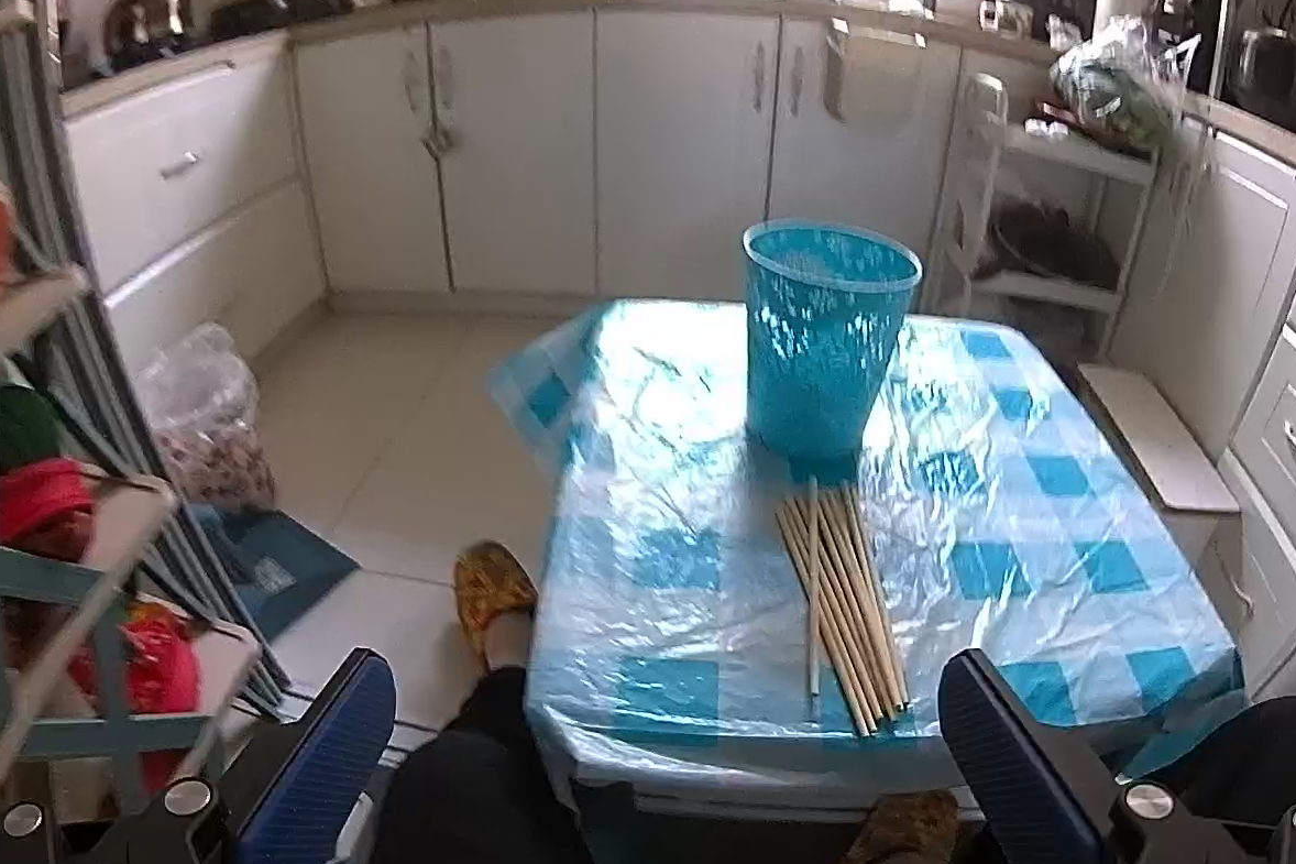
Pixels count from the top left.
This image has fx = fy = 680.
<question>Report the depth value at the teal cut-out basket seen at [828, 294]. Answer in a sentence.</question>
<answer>From where the picture was taken, the teal cut-out basket seen at [828, 294] is about 17.5 in away.</answer>
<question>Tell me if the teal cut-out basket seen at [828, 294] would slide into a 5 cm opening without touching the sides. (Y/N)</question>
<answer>N.</answer>
